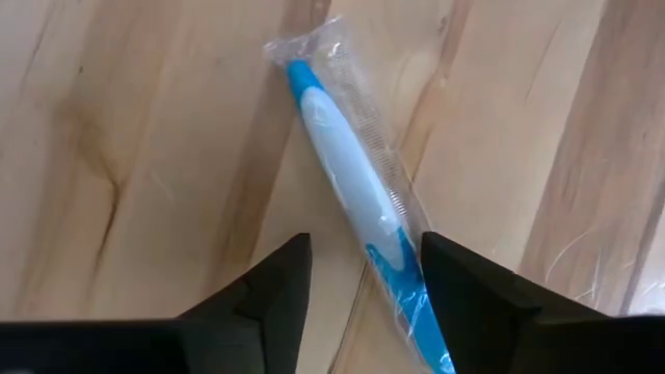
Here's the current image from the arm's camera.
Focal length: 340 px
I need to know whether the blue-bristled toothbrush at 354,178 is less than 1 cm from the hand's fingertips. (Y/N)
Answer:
N.
